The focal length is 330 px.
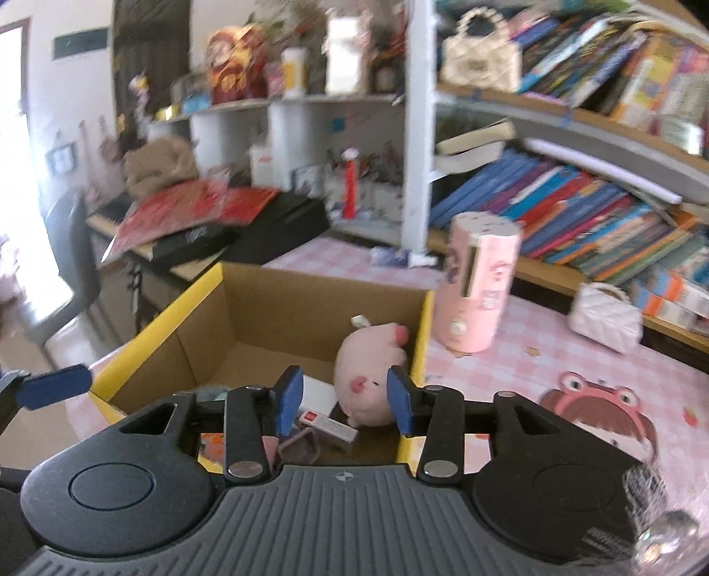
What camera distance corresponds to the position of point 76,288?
3.518ft

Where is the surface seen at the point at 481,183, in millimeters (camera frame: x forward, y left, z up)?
(554, -259, 206)

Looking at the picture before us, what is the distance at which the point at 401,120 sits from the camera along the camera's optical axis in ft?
2.539

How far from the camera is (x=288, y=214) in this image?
0.684 meters

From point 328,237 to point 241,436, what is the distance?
68.3 centimetres

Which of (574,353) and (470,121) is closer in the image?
(574,353)

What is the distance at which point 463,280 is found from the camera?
354 millimetres

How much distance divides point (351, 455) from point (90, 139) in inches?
102.23

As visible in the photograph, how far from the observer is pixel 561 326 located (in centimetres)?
44.2

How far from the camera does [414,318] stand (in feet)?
1.059

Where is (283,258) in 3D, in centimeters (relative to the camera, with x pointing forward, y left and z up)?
(63.2, 11.3, 6.9)

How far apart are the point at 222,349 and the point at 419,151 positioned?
43.3 centimetres

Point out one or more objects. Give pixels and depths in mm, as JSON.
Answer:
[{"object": "white purse", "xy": [604, 317], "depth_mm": 371}, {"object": "pink plush pig", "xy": [369, 376], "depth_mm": 274}, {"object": "pink cylinder", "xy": [481, 283], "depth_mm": 346}, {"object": "red label", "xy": [310, 417], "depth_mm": 290}]

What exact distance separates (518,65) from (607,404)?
20.55 inches

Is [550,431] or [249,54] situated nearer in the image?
[550,431]

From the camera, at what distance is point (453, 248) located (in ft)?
1.195

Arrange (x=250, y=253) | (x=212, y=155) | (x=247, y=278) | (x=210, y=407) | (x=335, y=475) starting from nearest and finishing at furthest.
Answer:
(x=335, y=475) < (x=210, y=407) < (x=247, y=278) < (x=250, y=253) < (x=212, y=155)

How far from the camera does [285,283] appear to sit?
13.74 inches
